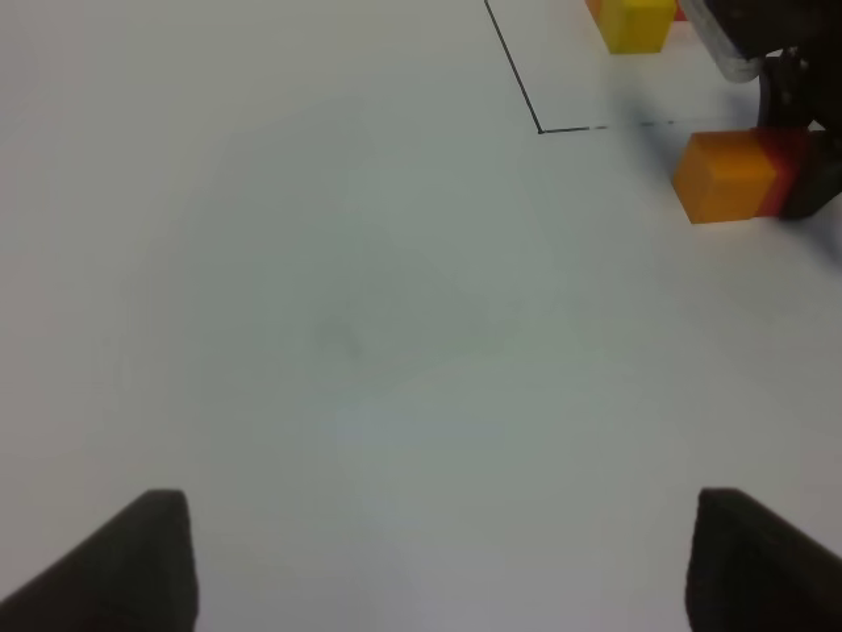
For someone standing in front of the camera and facing it, is the orange block at pixel (724, 178) to their left or right?
A) left
B) right
A) left
Reading the image line by line, starting at the top like a page of text, which of the orange block at pixel (724, 178) or the yellow block at pixel (633, 25) comes later?
A) the orange block
B) the yellow block
A) the orange block
